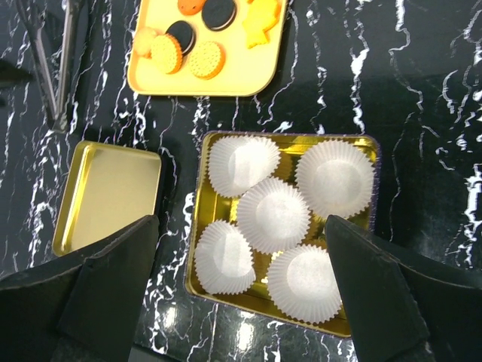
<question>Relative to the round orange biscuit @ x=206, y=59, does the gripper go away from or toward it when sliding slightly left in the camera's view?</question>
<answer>Toward.</answer>
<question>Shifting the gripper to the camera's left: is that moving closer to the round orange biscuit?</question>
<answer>Yes.</answer>
